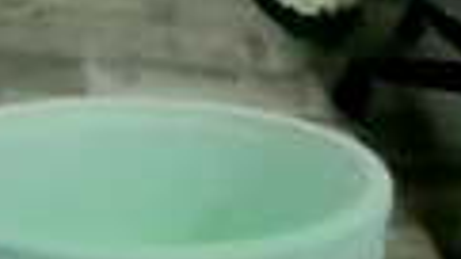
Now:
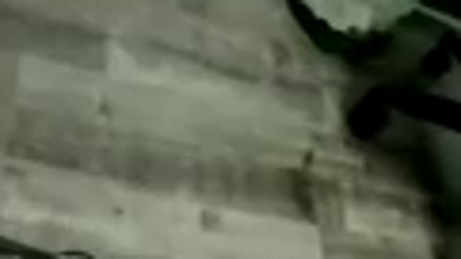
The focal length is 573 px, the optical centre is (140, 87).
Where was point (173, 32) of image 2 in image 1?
[146, 45]
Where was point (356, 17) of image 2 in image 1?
out of view
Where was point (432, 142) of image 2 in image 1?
[420, 105]
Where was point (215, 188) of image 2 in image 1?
hidden
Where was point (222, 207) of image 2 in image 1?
hidden
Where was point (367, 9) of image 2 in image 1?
out of view
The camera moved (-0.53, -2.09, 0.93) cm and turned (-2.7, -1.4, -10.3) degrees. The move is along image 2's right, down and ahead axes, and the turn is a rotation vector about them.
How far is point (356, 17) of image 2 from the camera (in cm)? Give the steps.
Same point in image 1: out of view, so can't triangulate
Estimated depth ~ 106.9 cm
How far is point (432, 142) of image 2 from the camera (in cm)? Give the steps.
Same point in image 1: (420, 105)
Lens distortion: too large to triangulate
Estimated depth ~ 106.5 cm
